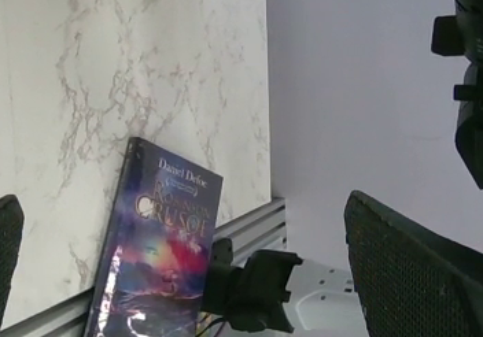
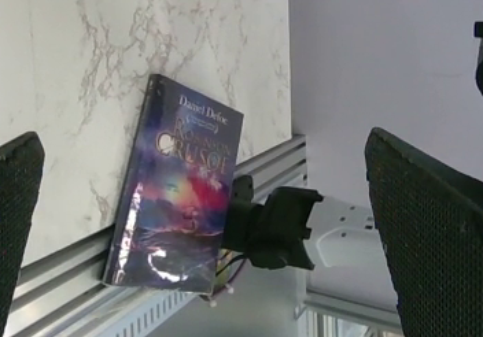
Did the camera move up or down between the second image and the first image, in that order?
up
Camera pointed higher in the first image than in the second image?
yes
